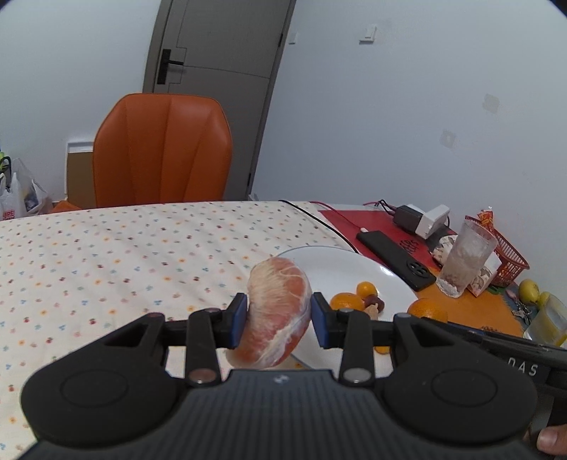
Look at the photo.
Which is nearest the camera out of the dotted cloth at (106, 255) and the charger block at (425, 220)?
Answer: dotted cloth
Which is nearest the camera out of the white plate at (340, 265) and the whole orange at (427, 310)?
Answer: whole orange
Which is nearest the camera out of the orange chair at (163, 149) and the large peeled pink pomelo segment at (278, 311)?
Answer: large peeled pink pomelo segment
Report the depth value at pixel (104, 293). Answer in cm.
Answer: 24
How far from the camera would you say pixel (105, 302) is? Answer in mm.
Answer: 235
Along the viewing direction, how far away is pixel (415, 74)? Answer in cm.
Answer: 75
